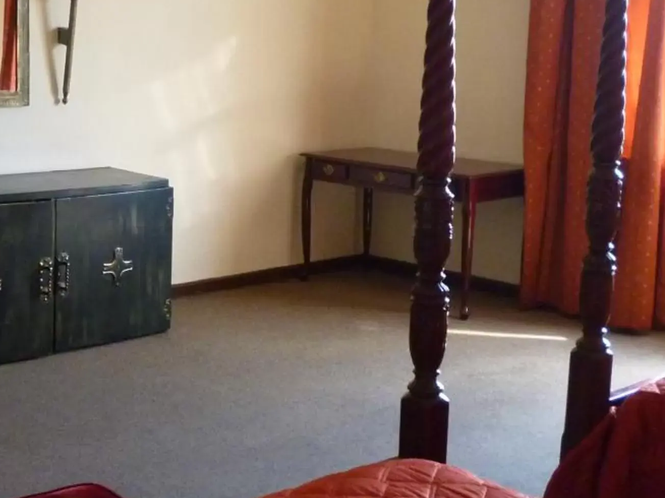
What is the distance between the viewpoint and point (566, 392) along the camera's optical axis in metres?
4.18

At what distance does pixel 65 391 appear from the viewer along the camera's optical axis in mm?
4030

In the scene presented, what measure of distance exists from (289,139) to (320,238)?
0.56 meters

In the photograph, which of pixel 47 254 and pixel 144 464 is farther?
pixel 47 254

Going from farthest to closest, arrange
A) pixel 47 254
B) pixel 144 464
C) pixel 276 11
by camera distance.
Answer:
pixel 276 11
pixel 47 254
pixel 144 464

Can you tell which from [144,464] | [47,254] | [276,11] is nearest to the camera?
[144,464]

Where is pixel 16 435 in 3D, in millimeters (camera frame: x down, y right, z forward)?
(579, -975, 3584)

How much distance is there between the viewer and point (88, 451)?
11.5 feet

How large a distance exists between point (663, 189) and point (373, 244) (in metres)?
1.66

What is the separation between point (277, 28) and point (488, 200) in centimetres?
132

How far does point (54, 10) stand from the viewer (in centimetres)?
473

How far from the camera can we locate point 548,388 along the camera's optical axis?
4.34 meters

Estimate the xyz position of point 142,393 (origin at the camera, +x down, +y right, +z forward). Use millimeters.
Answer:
(500, -659, 4066)

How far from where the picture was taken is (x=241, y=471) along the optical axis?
3437 mm

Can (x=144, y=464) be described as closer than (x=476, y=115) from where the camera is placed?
Yes

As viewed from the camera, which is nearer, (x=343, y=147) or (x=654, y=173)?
(x=654, y=173)

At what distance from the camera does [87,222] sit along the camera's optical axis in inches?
175

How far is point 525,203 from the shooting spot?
5412mm

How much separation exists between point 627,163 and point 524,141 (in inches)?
19.3

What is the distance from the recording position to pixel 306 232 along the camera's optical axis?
5842 mm

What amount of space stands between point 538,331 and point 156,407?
188 cm

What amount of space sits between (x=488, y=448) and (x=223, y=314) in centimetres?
177

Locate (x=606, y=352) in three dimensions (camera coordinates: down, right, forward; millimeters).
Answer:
(241, 635, 2870)
